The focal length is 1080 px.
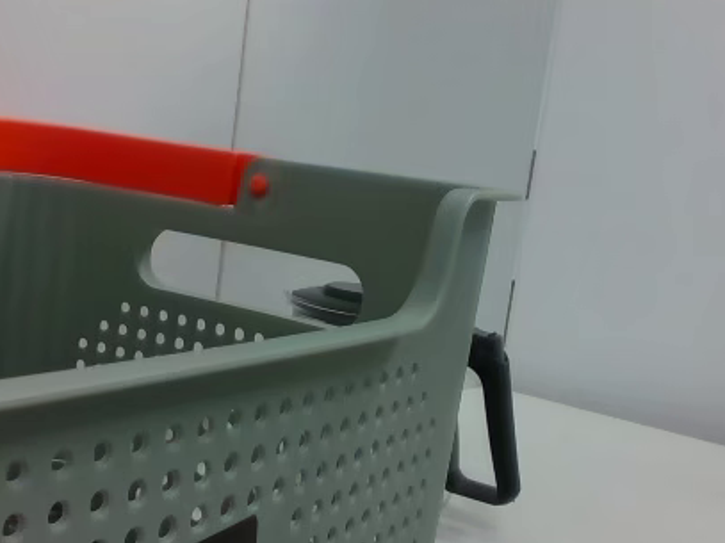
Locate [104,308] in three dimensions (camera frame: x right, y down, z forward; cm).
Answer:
(-11.5, 1.7, 47.7)

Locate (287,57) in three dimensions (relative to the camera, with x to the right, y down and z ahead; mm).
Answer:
(-46, -131, 670)

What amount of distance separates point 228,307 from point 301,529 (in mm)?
189

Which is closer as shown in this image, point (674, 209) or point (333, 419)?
point (333, 419)

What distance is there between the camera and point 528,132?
97.4 centimetres

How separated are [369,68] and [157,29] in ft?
0.683

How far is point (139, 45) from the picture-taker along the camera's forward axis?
1.850 feet

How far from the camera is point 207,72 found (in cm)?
61.1

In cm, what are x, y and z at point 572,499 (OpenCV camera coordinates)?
(12.8, 14.0, 67.5)

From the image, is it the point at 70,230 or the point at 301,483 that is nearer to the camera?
the point at 301,483

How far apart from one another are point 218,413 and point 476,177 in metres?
0.694

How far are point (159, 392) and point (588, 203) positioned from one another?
79.8 cm

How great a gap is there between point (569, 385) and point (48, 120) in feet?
1.948

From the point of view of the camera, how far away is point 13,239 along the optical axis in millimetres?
477

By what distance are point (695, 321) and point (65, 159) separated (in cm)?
61.4

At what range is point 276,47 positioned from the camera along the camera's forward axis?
66.0 cm

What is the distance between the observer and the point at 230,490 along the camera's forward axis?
9.55 inches

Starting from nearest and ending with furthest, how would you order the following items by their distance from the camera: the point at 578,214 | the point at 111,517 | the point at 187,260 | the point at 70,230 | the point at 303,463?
the point at 111,517, the point at 303,463, the point at 70,230, the point at 187,260, the point at 578,214

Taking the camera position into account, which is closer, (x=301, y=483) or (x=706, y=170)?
(x=301, y=483)

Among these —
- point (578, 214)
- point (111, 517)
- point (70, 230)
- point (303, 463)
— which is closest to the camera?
point (111, 517)

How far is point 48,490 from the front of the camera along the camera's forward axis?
195mm

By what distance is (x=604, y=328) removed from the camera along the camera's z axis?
96.3 cm

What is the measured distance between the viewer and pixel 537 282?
0.990 metres
